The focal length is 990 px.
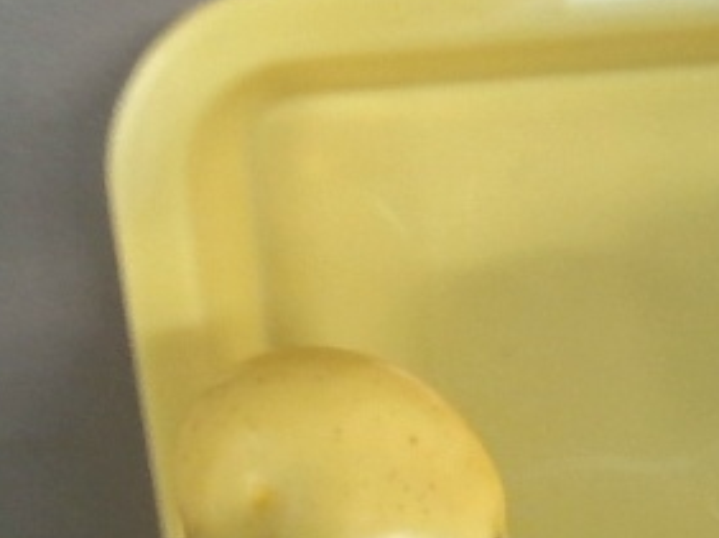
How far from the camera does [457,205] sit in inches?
8.73

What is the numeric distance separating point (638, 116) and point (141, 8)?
0.111 metres

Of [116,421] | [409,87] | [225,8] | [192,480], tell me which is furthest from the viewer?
[116,421]

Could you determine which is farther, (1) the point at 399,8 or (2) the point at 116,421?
(2) the point at 116,421

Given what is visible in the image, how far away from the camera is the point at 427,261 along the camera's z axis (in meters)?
0.225

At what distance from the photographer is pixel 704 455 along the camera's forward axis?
239 millimetres

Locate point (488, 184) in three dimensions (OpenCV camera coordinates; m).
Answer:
(0.029, -0.019, 0.221)

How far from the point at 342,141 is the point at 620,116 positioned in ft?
0.205

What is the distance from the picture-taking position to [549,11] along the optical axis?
20.3 cm

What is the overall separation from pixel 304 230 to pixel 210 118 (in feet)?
0.105

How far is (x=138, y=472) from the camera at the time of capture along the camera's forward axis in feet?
0.784

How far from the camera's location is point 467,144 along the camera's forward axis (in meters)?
0.218

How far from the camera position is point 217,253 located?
222mm

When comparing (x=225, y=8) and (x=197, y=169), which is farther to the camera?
(x=197, y=169)

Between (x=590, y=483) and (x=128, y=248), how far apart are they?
0.405 ft

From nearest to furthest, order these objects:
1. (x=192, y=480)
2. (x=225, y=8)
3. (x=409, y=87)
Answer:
(x=192, y=480) → (x=225, y=8) → (x=409, y=87)

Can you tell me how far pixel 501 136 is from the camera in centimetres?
21.8

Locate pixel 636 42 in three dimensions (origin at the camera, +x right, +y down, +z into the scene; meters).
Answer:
(0.060, -0.049, 0.211)

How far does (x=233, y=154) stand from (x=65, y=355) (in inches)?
2.44

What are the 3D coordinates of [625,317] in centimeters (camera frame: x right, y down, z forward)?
(6.3, 1.1, 23.0)

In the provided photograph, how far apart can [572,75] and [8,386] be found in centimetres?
14.6

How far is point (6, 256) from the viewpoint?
0.224 m

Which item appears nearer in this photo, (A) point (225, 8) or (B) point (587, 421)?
(A) point (225, 8)
